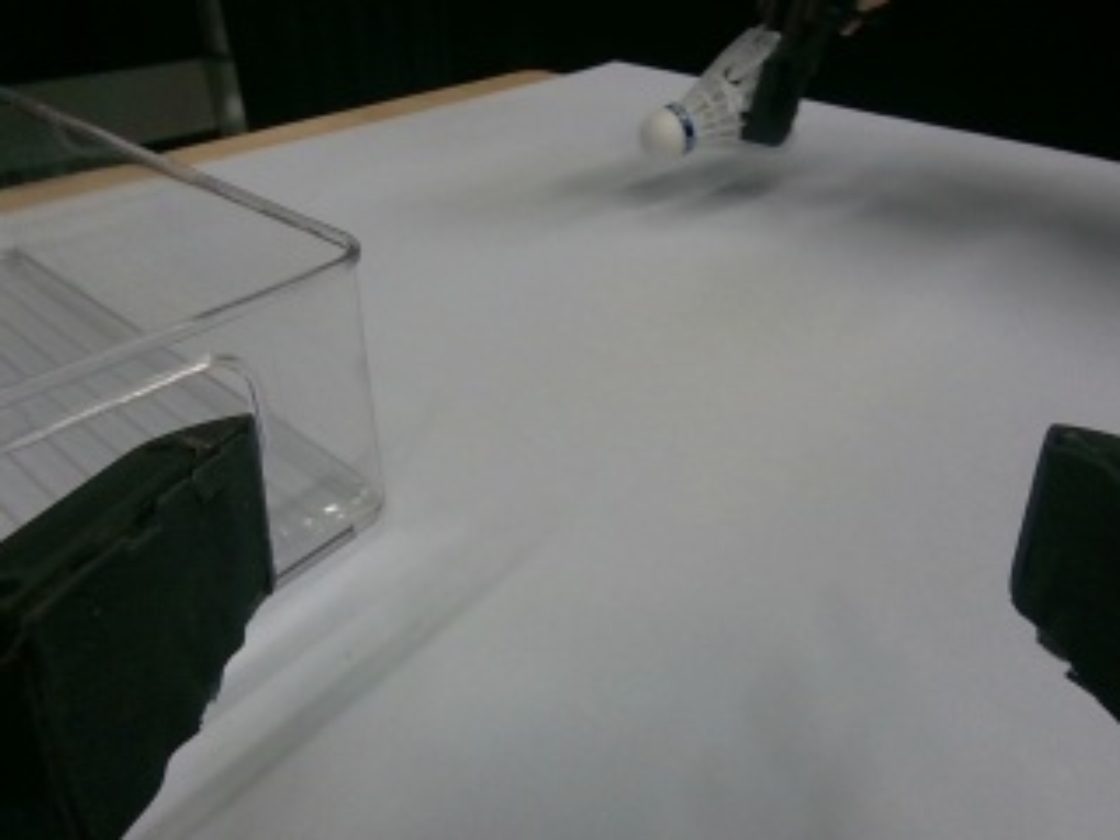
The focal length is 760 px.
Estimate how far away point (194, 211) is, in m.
0.209
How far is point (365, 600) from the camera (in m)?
0.188
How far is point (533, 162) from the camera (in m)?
0.466
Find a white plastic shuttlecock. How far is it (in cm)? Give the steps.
Position in the image: (701, 120)
Edges: (701, 79), (741, 124)
Span in the image = sqrt((741 - 701)^2 + (124 - 79)^2) = 60 px
Actual span ≈ 3.1 cm
Depth = focal length * actual span / span in the image = 760 * 3.1 / 60 = 39.3 cm
